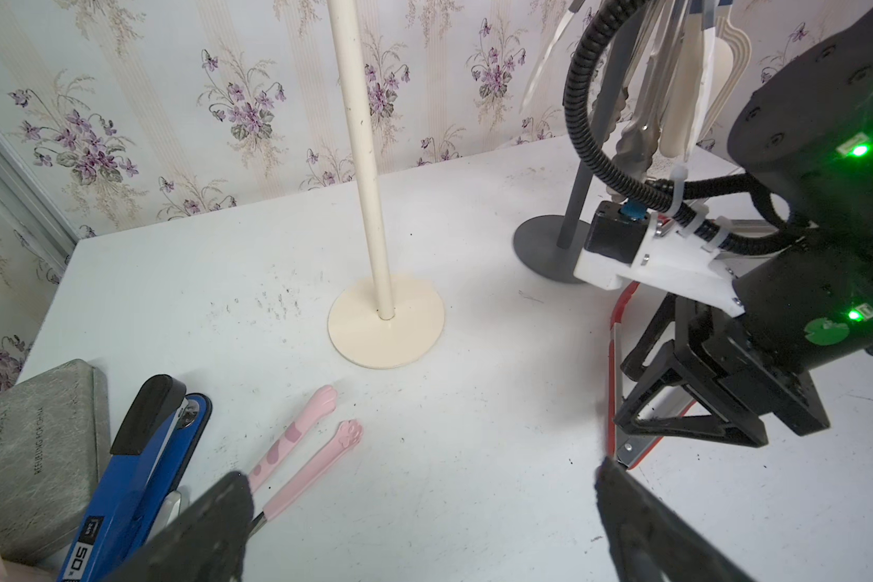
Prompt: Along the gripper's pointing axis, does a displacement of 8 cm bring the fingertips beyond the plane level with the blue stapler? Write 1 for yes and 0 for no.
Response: 0

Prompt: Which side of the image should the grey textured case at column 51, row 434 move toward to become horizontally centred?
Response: right

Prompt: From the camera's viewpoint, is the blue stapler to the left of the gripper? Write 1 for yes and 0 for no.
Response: 1

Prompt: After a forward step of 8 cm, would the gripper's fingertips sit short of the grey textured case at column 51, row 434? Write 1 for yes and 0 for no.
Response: 1

